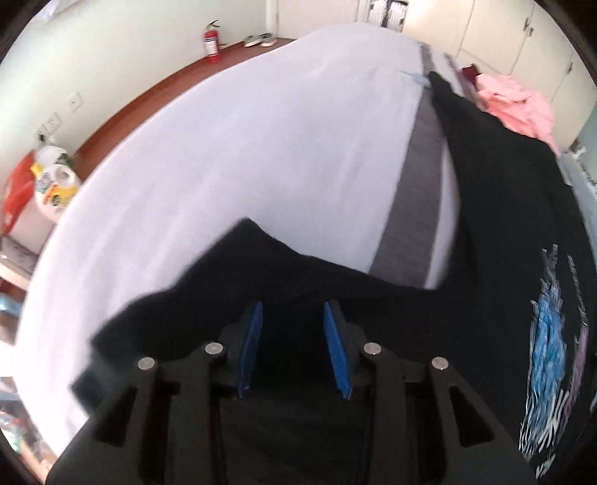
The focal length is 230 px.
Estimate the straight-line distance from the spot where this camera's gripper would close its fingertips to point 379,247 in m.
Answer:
0.066

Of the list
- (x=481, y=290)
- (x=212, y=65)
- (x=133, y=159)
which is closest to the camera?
(x=481, y=290)

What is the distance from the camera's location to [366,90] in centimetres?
23.8

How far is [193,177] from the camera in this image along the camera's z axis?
151 mm

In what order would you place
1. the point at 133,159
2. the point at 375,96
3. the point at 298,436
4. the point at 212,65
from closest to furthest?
the point at 298,436 → the point at 133,159 → the point at 375,96 → the point at 212,65

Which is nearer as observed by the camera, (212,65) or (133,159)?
(133,159)

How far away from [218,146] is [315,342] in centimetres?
15.8

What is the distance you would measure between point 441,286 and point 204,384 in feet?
0.489

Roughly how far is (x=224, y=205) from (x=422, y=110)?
0.285 metres

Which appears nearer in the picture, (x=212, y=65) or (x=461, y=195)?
(x=461, y=195)

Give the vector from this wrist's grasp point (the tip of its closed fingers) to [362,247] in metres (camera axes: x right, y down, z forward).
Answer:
(0.044, -0.032, 0.012)

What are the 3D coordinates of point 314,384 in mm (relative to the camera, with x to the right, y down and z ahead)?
(10, 73, 103)

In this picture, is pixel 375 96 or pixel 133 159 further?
pixel 375 96

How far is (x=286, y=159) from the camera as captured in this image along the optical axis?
0.538 feet

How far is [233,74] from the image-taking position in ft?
0.751

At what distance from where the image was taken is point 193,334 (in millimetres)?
108

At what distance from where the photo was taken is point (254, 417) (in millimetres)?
93

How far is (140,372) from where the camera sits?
2.19 inches

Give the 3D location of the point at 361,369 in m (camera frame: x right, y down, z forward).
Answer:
(0.024, 0.044, 0.069)

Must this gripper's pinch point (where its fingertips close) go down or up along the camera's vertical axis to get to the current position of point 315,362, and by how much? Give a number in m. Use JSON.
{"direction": "down", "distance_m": 0.027}

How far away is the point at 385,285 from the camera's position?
0.422 feet

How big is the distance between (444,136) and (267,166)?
22.1 cm

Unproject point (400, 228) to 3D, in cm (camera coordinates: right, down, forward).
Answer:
(7.5, -1.1, 15.0)

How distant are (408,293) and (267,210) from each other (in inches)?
4.07

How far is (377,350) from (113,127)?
1772 millimetres

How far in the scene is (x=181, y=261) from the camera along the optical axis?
4.95 inches

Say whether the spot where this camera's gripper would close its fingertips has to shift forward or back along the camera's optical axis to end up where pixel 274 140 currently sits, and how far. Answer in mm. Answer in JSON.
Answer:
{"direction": "forward", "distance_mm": 42}
